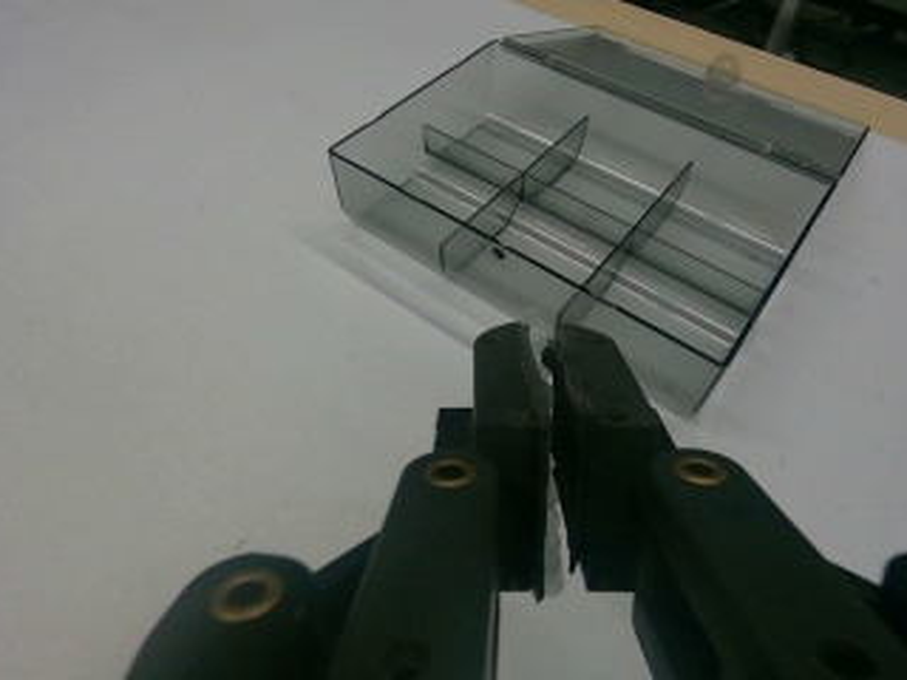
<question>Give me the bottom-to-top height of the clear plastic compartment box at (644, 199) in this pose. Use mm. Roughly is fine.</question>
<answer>It stands 45 millimetres high.</answer>
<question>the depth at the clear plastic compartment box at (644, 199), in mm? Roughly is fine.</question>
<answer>Roughly 313 millimetres from the viewpoint.</answer>
